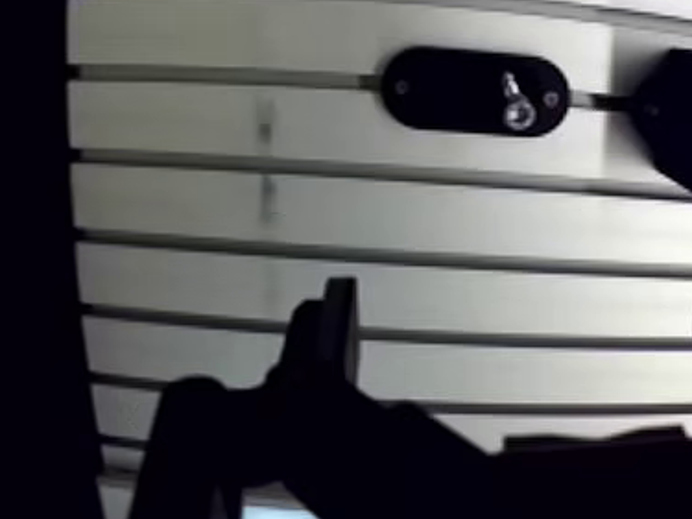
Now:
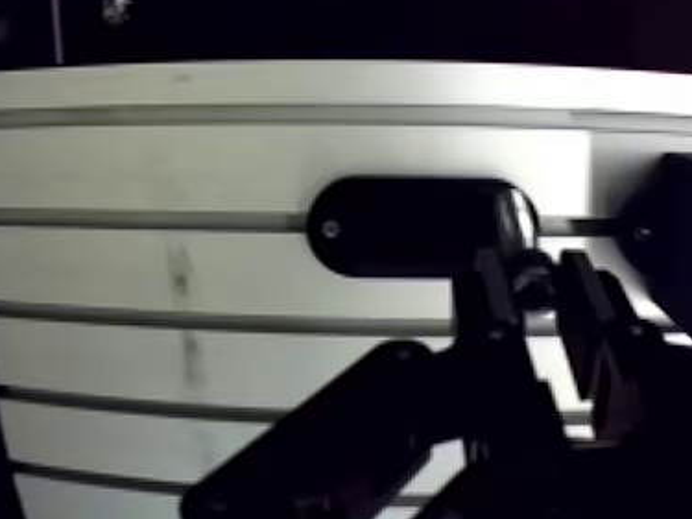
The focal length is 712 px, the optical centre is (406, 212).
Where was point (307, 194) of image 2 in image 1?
[381, 60]
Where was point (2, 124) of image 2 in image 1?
out of view
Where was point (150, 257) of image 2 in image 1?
[239, 109]
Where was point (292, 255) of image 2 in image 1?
[365, 110]
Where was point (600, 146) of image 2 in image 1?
[619, 38]
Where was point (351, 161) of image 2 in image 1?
[418, 35]
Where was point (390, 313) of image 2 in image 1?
[442, 163]
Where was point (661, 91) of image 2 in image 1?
out of view
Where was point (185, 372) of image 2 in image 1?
[261, 212]
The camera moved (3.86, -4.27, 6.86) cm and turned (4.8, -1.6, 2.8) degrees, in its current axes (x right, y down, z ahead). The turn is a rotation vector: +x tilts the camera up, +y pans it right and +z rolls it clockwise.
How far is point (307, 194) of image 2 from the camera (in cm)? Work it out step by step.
Match in image 1: (381, 60)
Lens distortion: small
Without the rotation = (381, 60) rotated by (-4.8, 1.6, -2.8) degrees = (395, 122)
Disparity in x = 395 − 307 = 88 px
Pixels from centre = 395 − 406 = -11 px
Depth = (focal length × move right − pixels from centre × move ahead) ÷ disparity = (712 × 3.86 − (-11) × 6.86) ÷ 88 = (2748.32 − (-75.46)) ÷ 88 = 2823.78 ÷ 88 = 32.1 cm
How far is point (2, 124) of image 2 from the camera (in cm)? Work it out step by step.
Match in image 1: out of view, so can't triangulate
Depth ≈ 31.7 cm
